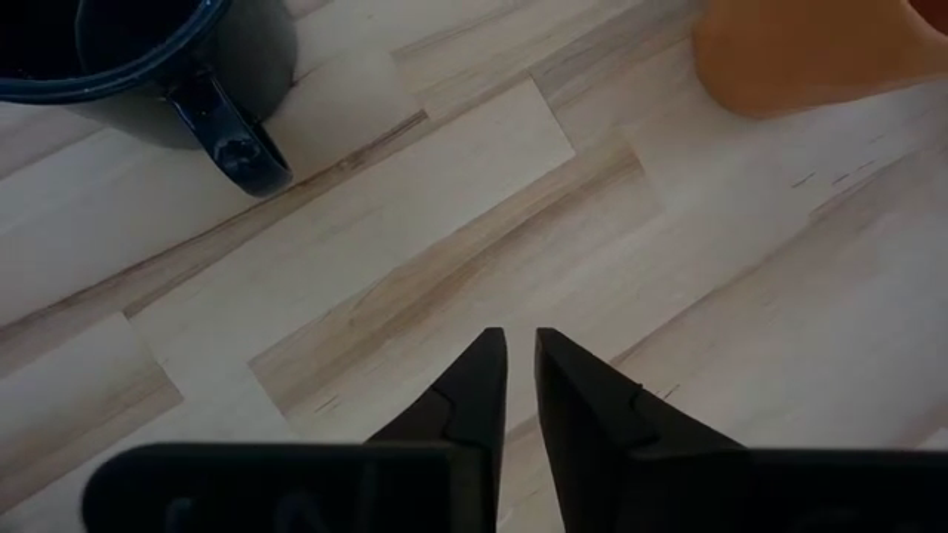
- Does the black mug fall outside a 260 mm radius around the gripper's fingertips? Format: JSON
- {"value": false}
- jaws right of the handle? Format: JSON
- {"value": true}
